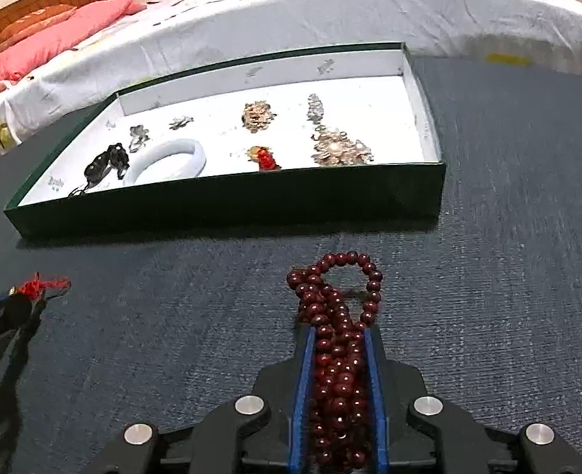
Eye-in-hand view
Is the surface at (174, 416) farther from the camera than the tray seen at (223, 215)? no
Is it the case that the surface at (179, 420) is closer to the camera than the surface at (333, 466)? no
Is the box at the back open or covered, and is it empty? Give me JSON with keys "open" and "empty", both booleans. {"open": true, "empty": false}
The surface at (174, 416) is how far from the surface at (333, 466)? In m, please. 0.072
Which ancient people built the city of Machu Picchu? Machu Picchu was built by the Inca in the 15th century.
If you measured straight from the surface at (405, 443) to the tray seen at (223, 215) with a ruler, what would you get? In m, please. 0.157
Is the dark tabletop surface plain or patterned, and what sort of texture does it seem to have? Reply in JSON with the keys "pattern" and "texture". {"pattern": "plain", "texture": "woven, fabric-like"}
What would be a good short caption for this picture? Gripper reaching for dark red beads
